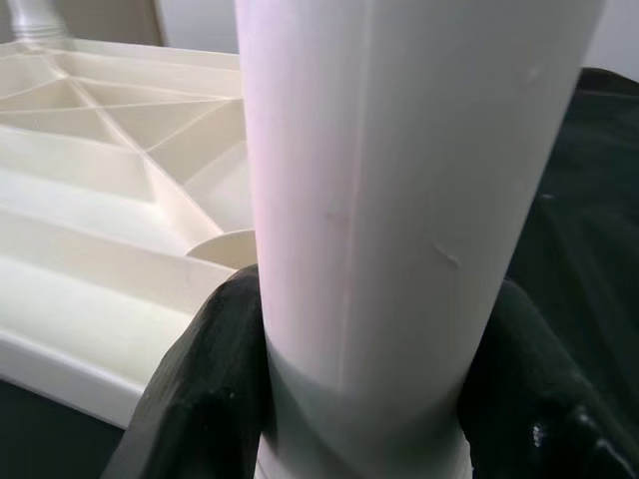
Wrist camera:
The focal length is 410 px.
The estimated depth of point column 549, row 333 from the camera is 61mm.
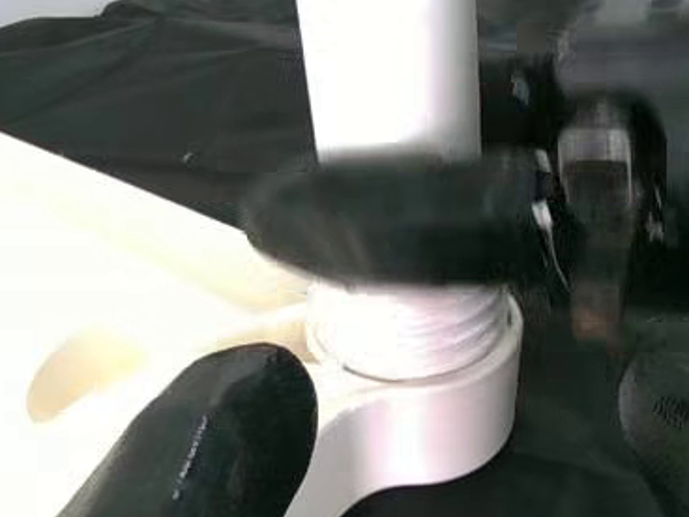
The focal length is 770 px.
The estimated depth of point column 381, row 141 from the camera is 149mm.
